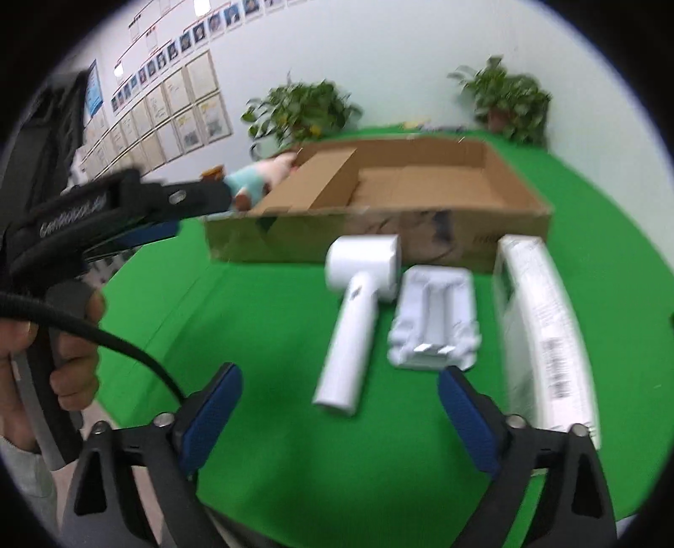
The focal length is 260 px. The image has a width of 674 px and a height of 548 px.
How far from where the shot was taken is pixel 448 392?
0.102m

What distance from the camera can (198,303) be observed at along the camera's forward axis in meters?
0.313

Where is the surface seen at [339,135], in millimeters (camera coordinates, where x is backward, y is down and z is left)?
(-1122, -766, 0)

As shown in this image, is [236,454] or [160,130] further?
[160,130]

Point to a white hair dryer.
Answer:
(358,302)

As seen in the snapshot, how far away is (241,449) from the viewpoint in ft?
0.555

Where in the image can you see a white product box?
(543, 324)

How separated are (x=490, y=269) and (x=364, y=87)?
128.8 cm

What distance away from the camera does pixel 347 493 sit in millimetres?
137

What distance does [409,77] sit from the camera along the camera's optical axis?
929 mm

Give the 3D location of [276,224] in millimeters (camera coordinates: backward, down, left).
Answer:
(-274, -72, 70)

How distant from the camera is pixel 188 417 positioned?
6.7cm

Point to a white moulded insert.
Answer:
[433, 320]

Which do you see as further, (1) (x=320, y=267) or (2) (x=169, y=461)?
(1) (x=320, y=267)

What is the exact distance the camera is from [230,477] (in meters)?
0.151

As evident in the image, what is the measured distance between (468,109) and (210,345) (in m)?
1.448

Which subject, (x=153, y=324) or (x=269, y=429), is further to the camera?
(x=153, y=324)

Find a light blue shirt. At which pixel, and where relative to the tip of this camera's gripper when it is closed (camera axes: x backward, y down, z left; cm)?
(256,176), offset (-19.7, -19.6, 11.7)

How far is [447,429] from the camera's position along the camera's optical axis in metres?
0.158

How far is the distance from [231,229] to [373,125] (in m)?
1.223

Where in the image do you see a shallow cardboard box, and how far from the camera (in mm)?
[517, 184], 297 mm

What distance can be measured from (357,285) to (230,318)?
0.159 meters
